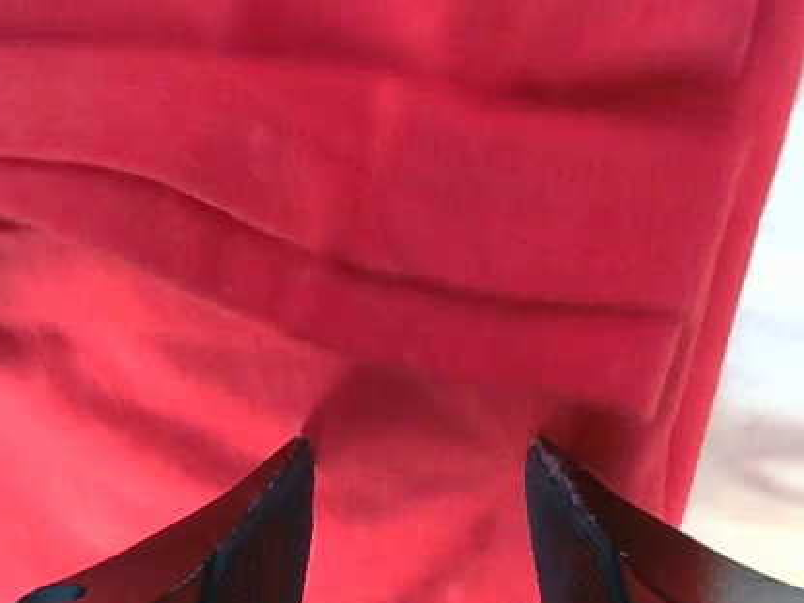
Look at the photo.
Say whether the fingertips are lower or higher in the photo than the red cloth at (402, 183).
In the photo, the fingertips appear lower than the red cloth at (402, 183).

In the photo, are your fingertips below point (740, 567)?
No.

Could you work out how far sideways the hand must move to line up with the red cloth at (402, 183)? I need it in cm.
The TCP must translate sideways to align with the red cloth, by 0.3 cm to the left.

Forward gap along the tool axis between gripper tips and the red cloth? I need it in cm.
Along the gripper's pointing direction, the red cloth lies ahead of the fingertips by 1.8 cm.

